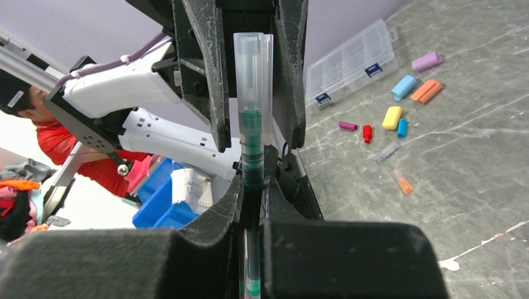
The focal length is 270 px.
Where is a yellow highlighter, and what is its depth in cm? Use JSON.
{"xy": [393, 113], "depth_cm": 45.1}
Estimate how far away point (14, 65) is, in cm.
58.3
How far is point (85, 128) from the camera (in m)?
0.39
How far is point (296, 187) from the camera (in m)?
0.52
